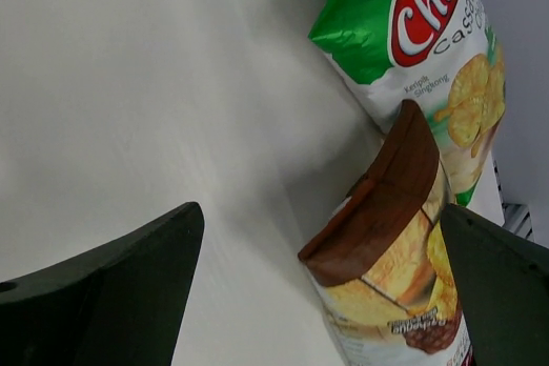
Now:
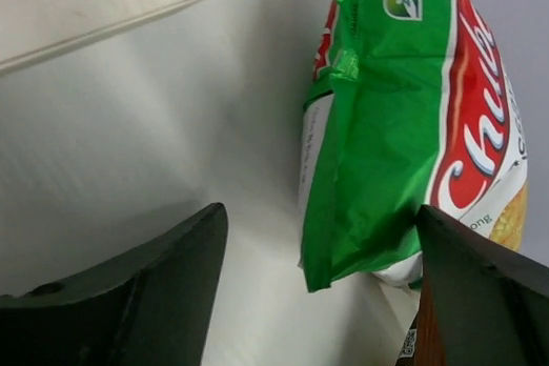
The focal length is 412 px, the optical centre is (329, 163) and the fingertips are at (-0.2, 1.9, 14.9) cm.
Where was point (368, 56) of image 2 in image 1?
out of view
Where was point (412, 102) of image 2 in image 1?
out of view
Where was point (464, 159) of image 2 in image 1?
[413, 8]
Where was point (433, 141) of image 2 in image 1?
out of view
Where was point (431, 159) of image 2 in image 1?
out of view
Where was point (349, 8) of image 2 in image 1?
out of view
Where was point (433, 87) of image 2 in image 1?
out of view
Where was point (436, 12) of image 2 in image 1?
out of view
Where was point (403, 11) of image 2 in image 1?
out of view
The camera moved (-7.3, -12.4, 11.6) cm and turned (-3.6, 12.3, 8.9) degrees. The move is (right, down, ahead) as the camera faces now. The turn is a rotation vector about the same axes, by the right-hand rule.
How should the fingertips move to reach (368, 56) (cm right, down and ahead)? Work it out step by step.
Match in image 1: out of view, so can't triangulate
Depth ~ 15.5 cm
Right of the camera = (x - centre x) * depth / focal length = (368 - 329) * 15.5 / 412 = 1.5 cm
Down from the camera = (y - centre y) * depth / focal length = (56 - 163) * 15.5 / 412 = -4.0 cm
From the fingertips = (right, down, depth) - fingertips = (1.5, -4.0, 15.5) - (-0.2, 1.9, 14.9) = (1.7, -5.9, 0.6) cm
Between the fingers? no
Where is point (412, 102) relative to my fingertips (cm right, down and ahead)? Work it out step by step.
Match in image 1: out of view, so can't triangulate
Depth ~ 14.9 cm
Right of the camera = (x - centre x) * depth / focal length = (412 - 329) * 14.9 / 412 = 3.0 cm
Down from the camera = (y - centre y) * depth / focal length = (102 - 163) * 14.9 / 412 = -2.2 cm
From the fingertips = (right, down, depth) - fingertips = (3.0, -2.2, 14.9) - (-0.2, 1.9, 14.9) = (3.2, -4.1, 0.0) cm
Between the fingers? no
